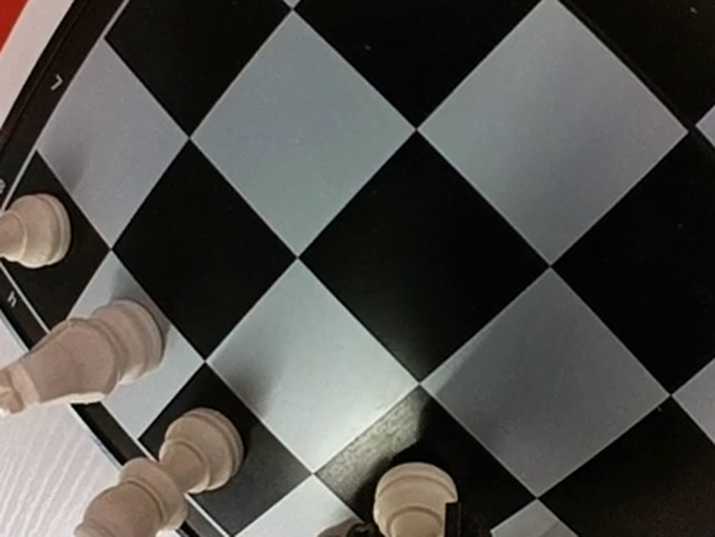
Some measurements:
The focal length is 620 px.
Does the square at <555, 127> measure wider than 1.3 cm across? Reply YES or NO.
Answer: YES.
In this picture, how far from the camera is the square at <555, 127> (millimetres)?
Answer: Approx. 96 mm.
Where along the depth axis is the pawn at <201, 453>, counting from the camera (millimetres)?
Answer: Approx. 110 mm.
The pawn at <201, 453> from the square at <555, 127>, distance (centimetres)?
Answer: Approx. 8.9 cm.
